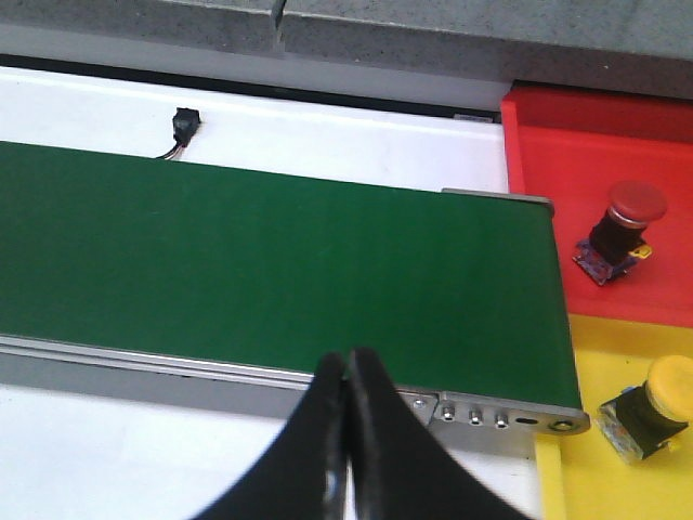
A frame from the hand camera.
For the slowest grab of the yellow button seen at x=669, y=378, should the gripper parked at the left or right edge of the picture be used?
Left.
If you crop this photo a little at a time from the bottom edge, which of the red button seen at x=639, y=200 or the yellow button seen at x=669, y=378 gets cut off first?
The yellow button.
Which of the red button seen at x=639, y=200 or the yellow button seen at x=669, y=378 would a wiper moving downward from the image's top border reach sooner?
The red button.
